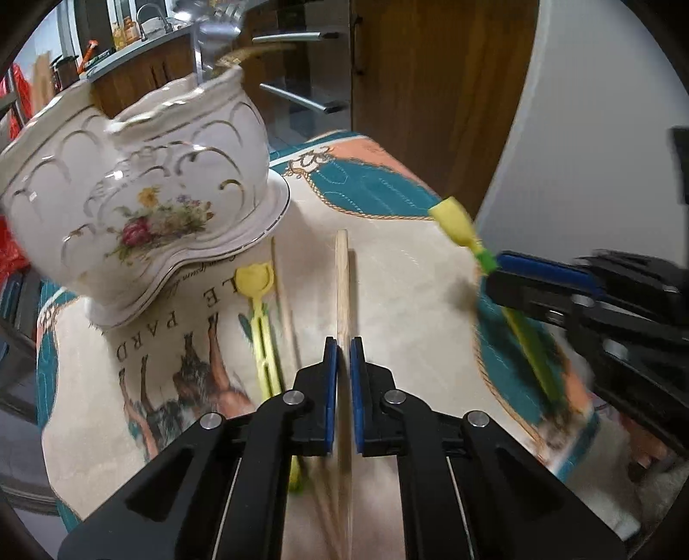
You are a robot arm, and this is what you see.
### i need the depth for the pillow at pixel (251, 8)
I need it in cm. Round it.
Not visible

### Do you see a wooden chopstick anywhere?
Yes

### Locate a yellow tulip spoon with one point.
(261, 310)

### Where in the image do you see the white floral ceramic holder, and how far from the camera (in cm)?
(142, 190), 10 centimeters

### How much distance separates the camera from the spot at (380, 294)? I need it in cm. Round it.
16

